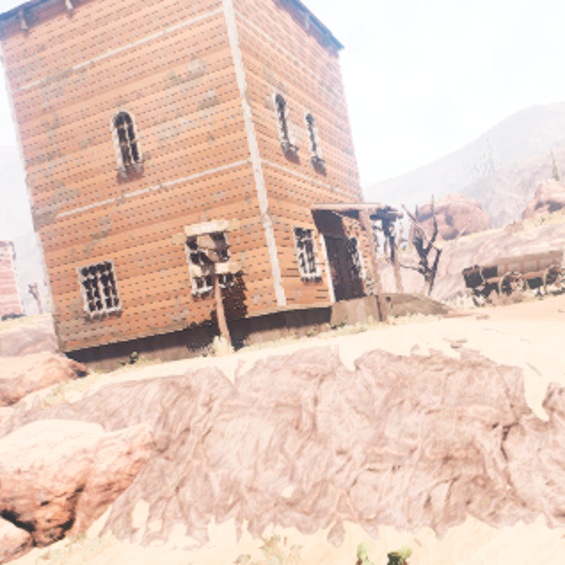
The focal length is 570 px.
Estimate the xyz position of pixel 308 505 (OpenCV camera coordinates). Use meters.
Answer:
(0.34, 2.87, 7.10)

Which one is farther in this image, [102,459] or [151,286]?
[151,286]

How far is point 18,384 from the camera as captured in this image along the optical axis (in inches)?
544

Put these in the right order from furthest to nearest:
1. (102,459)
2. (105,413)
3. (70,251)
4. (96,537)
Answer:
1. (70,251)
2. (105,413)
3. (102,459)
4. (96,537)

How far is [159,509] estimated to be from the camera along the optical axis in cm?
864

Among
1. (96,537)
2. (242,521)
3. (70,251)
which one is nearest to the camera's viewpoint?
(242,521)

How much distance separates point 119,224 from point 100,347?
3.84m

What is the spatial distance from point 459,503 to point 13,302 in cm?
5357

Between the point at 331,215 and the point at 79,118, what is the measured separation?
7.99m

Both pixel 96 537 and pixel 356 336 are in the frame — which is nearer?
pixel 96 537

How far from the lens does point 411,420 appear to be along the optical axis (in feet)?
23.9

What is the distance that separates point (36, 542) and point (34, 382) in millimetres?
5323

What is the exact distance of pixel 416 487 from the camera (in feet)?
21.3

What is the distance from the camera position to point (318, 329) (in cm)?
1755

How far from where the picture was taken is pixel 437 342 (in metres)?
8.43

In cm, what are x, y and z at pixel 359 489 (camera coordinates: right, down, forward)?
(98, 262, 689)

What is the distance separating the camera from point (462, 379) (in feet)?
24.4

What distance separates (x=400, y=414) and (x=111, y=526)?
4.76 m

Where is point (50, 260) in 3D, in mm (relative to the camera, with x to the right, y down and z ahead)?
(-6953, -546, 19616)

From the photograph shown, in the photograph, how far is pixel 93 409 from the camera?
11.4m

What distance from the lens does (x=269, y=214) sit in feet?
52.5

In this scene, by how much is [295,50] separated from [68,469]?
1545 centimetres
